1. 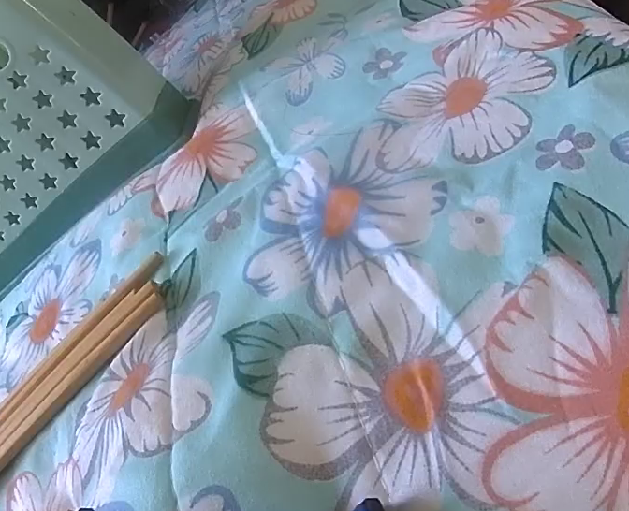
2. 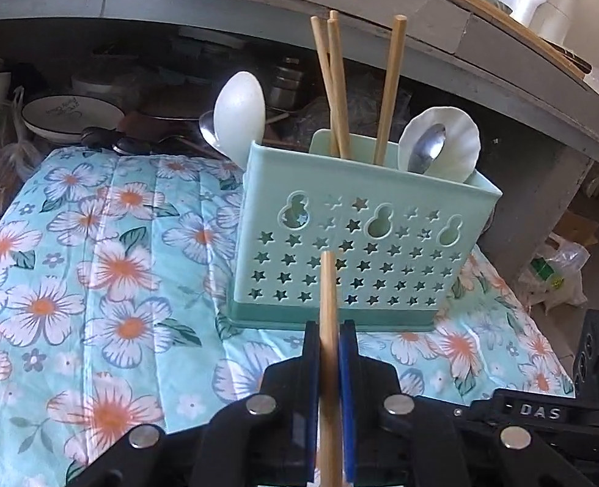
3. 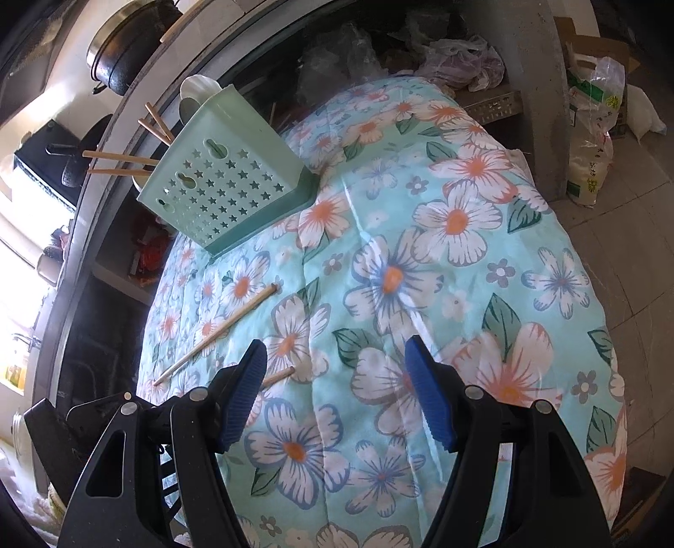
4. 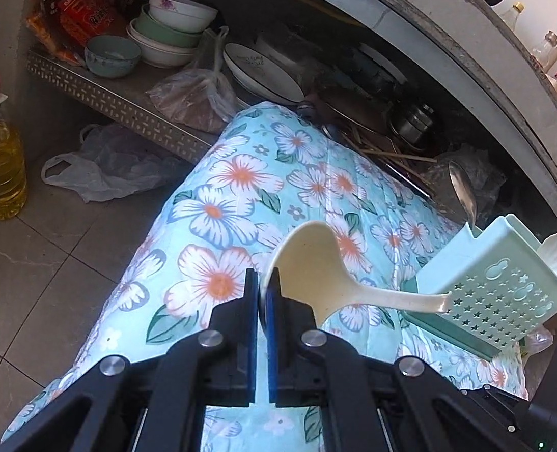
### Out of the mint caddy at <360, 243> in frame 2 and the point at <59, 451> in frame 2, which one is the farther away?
the mint caddy at <360, 243> in frame 2

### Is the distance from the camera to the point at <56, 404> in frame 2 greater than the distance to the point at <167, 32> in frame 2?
nope

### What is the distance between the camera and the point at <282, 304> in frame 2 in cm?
28.3 centimetres

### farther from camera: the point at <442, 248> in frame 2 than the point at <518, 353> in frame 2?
nope

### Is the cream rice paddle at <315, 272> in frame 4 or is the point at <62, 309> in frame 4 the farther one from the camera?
the point at <62, 309> in frame 4

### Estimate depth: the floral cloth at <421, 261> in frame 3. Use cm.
16.0 centimetres

